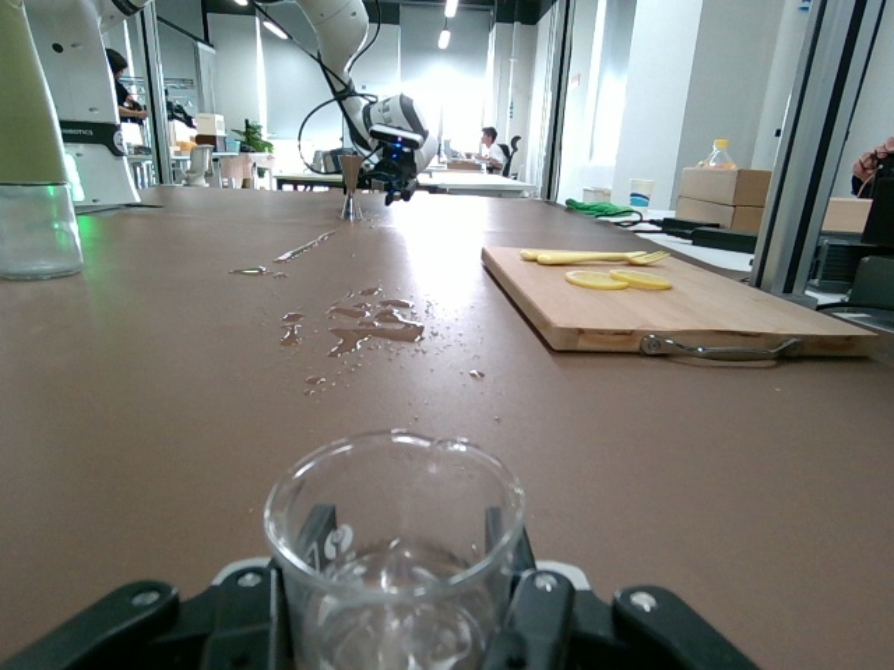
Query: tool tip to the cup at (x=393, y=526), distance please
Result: Estimated at 0.016 metres.
